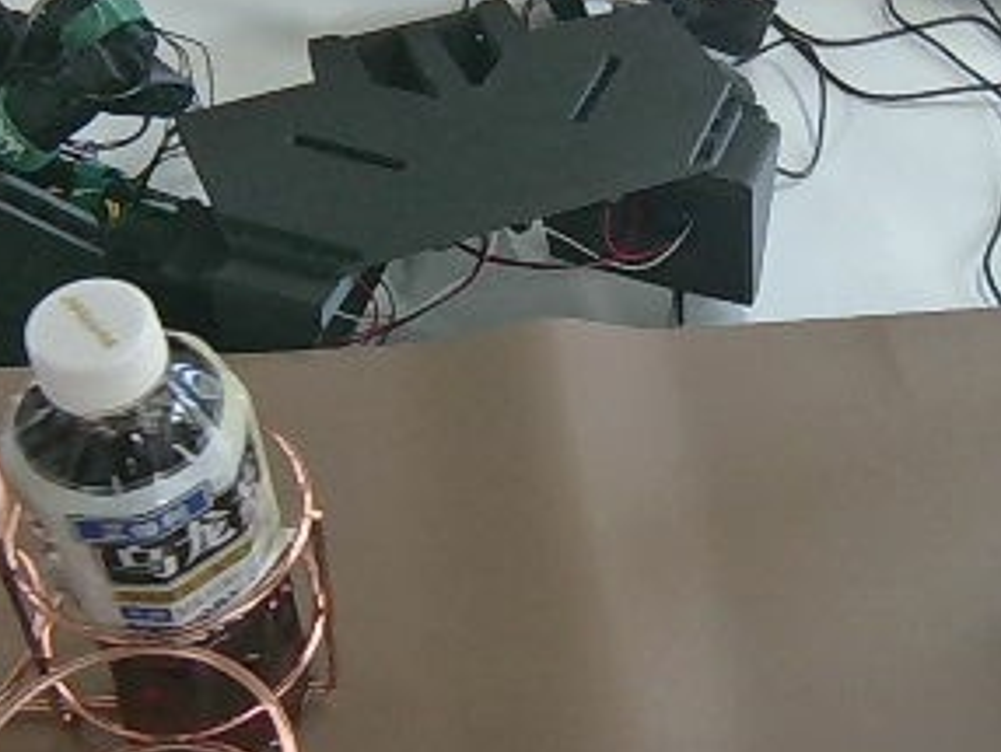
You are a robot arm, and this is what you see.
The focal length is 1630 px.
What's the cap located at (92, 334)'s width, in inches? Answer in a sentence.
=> To fit around the cap located at (92, 334), the fingers should spread 1.3 inches.
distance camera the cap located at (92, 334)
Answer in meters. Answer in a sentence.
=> The cap located at (92, 334) is at a depth of 0.388 meters.
